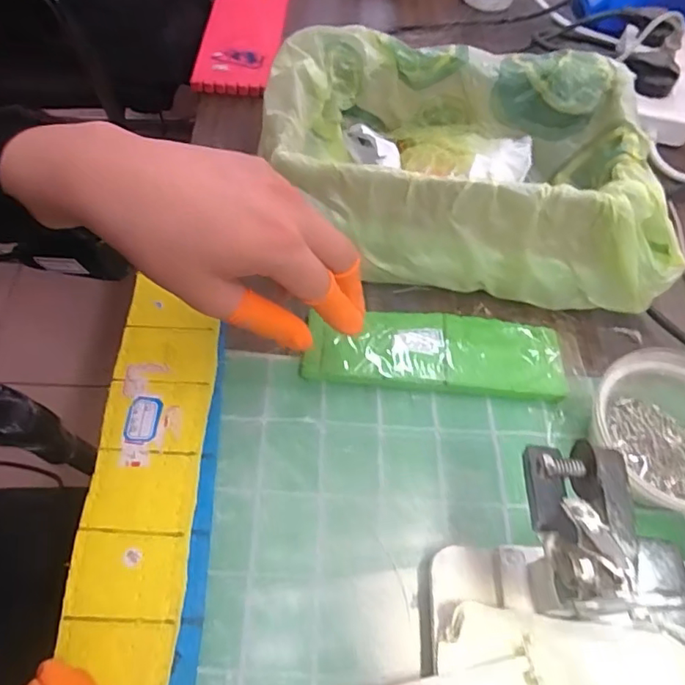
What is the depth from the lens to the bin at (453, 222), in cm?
42.5
